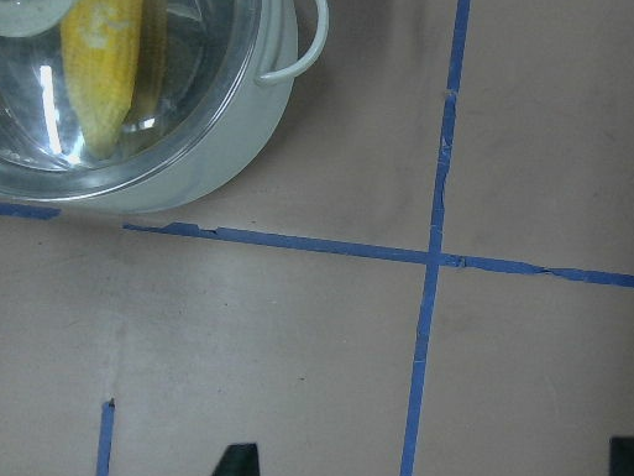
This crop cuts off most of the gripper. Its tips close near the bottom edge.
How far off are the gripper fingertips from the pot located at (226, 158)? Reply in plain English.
The gap from the gripper tips to the pot located at (226, 158) is around 26.9 centimeters.
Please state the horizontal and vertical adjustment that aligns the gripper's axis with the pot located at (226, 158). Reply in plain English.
The in-plane displacement from the gripper axis to the pot located at (226, 158) amounts to 11.9 centimeters to the left and 9.2 centimeters up.
